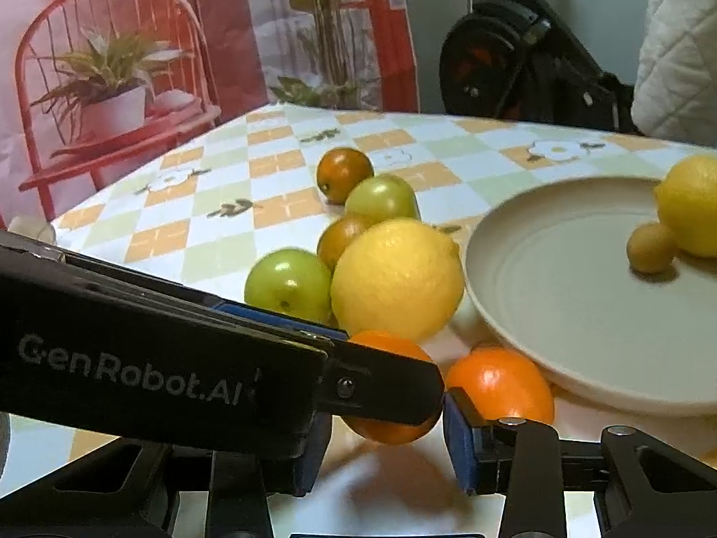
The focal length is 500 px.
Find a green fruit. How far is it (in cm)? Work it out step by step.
Location: (385, 196)
Edge pixels: (346, 201), (415, 195)
Size in pixels = sqrt((415 - 346)^2 + (201 - 195)^2) = 69 px
Real size ≈ 4.1 cm
Distance = focal length * real size / size in pixels = 500 * 4.1 / 69 = 29.7 cm
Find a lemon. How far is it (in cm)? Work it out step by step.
Location: (396, 280)
Edge pixels: (335, 272), (464, 285)
Size in pixels = sqrt((464 - 335)^2 + (285 - 272)^2) = 130 px
Real size ≈ 5.6 cm
Distance = focal length * real size / size in pixels = 500 * 5.6 / 130 = 21.5 cm
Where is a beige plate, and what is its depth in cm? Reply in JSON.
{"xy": [549, 277], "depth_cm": 25.7}
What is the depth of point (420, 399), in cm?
11.4
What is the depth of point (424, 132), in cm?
49.5
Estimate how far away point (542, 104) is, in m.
1.168
